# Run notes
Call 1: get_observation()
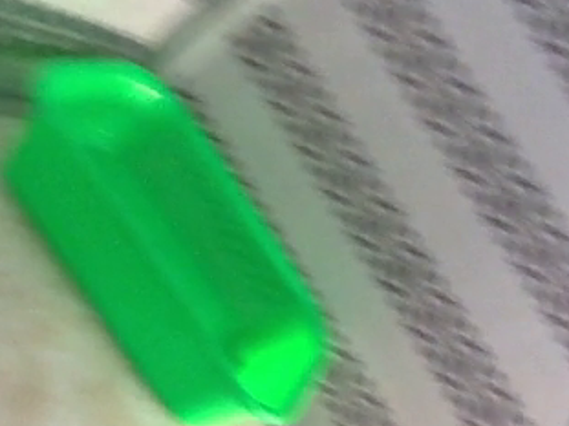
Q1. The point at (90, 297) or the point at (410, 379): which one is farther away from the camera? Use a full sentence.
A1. In terms of distance to the camera, between the point at (90, 297) and the point at (410, 379) the larger belongs to the point at (410, 379).

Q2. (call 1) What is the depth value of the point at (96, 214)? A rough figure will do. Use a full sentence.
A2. The camera is separated from the point at (96, 214) by 591 mm.

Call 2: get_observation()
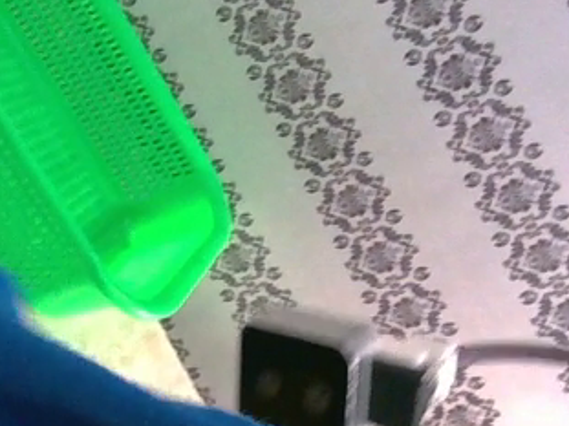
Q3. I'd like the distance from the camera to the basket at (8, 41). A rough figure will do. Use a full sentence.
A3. Looking through the camera, the basket at (8, 41) is about 665 mm away.

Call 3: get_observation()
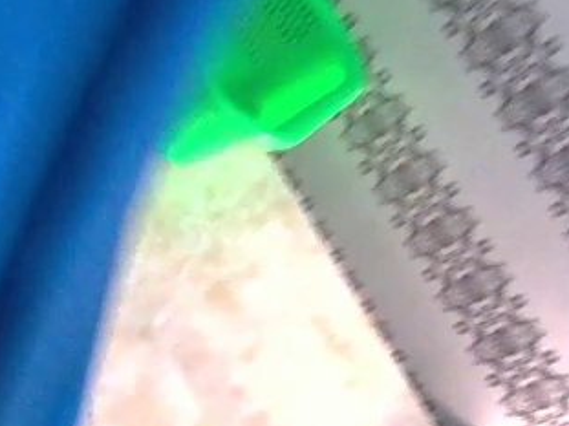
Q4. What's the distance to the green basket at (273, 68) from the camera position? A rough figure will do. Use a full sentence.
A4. Measured from the camera, the green basket at (273, 68) is 678 mm away.

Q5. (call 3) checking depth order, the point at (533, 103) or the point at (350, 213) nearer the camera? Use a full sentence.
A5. The nearer to the camera, of the point at (533, 103) and the point at (350, 213), is the point at (533, 103).

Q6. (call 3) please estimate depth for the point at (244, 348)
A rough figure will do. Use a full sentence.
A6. Looking through the camera, the point at (244, 348) is about 504 mm away.

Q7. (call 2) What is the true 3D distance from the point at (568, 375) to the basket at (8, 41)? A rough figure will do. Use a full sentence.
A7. The 3D distance between the point at (568, 375) and the basket at (8, 41) comes to 596 mm.

